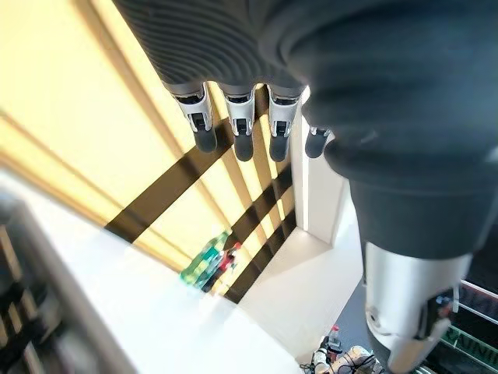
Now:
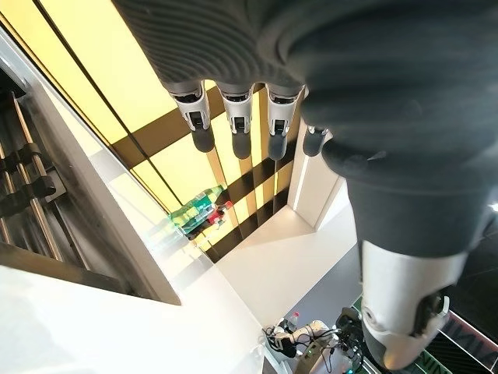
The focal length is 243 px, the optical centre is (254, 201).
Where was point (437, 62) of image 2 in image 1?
on the gripper
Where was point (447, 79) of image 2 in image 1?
on the gripper
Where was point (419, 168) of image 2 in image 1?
on the gripper
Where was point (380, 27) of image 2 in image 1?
on the gripper
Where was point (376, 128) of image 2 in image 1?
on the gripper
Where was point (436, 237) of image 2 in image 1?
on the gripper
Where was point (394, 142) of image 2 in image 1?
on the gripper
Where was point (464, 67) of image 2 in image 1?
on the gripper
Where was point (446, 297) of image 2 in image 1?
on the gripper
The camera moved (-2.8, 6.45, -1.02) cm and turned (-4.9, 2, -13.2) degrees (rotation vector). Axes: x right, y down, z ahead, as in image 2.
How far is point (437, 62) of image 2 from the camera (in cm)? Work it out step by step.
Same point in image 1: it moves with the camera, so can't triangulate
Depth ≈ 4.9 cm
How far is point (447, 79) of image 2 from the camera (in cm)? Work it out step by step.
Same point in image 1: it moves with the camera, so can't triangulate
Depth ≈ 5.0 cm
